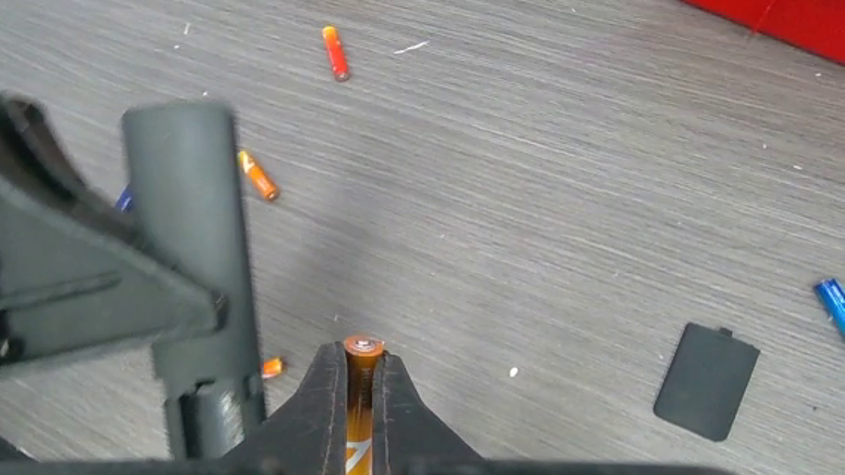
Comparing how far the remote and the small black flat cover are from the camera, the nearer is the remote.
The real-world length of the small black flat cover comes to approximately 6cm.
